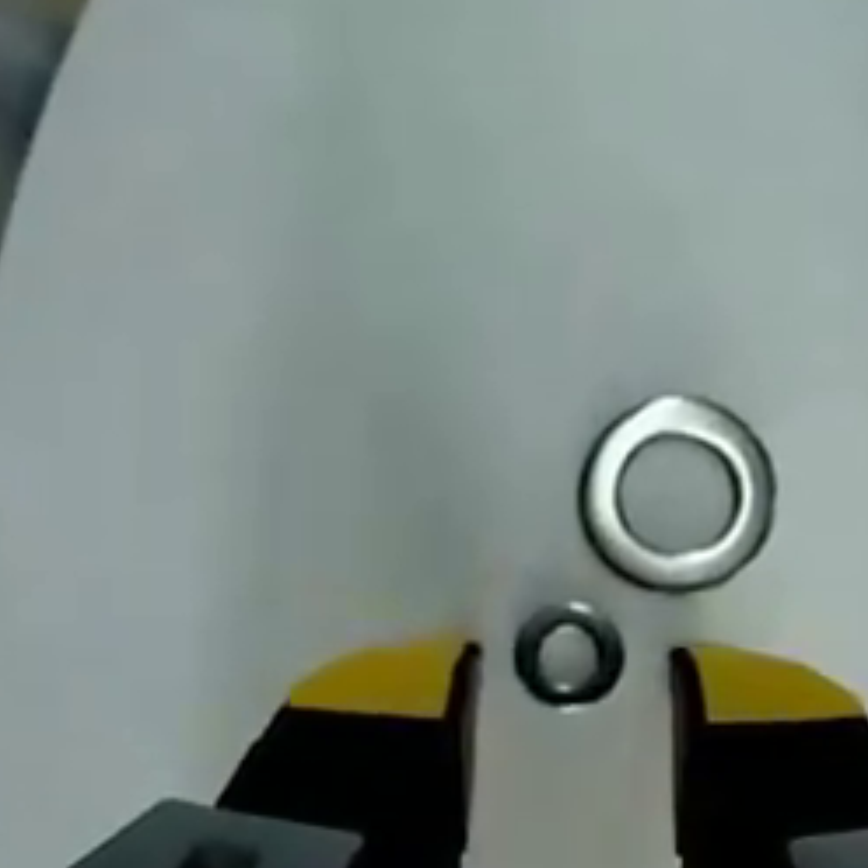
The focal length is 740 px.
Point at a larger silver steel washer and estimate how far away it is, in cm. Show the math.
Location: (666, 418)
Edges: (609, 564), (745, 428)
Apparent size = √((745 − 609)² + (564 − 428)²) = 192 px
Actual size ≈ 3.4 cm
Distance = focal length × actual size ÷ apparent size = 740 × 3.4 ÷ 192 = 13.1 cm
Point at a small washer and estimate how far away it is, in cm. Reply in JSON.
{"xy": [565, 617], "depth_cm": 12.1}
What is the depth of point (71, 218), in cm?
15.0
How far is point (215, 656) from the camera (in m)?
0.119
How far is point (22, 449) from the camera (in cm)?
13.2
